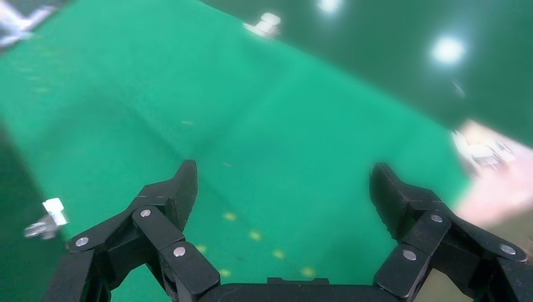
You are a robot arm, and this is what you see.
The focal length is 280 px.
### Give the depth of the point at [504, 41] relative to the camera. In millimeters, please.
482

